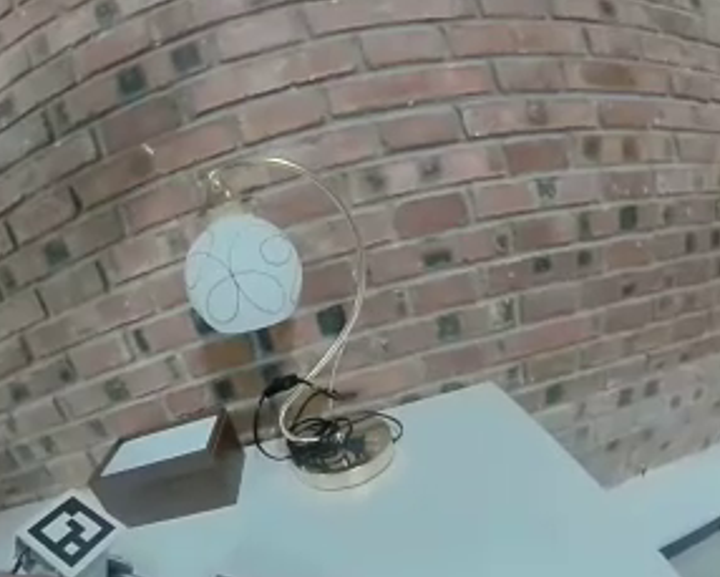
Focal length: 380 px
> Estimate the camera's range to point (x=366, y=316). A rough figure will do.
587 mm.
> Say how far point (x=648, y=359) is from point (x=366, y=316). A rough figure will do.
That's roughly 600 mm.
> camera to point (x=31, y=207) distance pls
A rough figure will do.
471 mm from the camera.
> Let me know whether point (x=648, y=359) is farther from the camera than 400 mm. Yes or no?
yes
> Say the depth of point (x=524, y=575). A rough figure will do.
I'd estimate 268 mm.
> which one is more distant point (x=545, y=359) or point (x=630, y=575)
That would be point (x=545, y=359).
